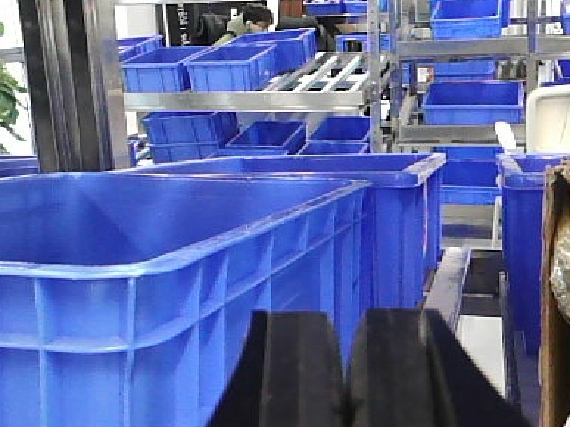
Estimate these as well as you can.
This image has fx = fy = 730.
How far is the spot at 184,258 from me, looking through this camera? Looks like 28.6 centimetres.
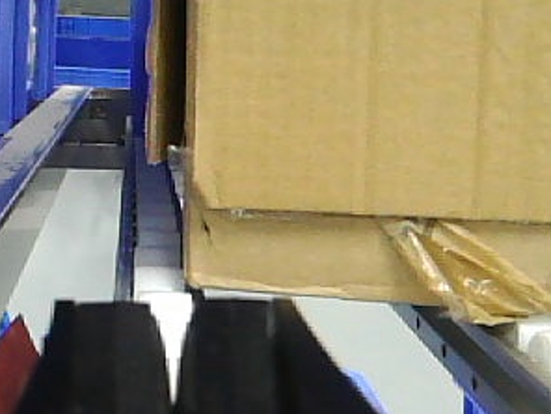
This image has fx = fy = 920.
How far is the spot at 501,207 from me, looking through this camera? Looks like 35.7 centimetres.
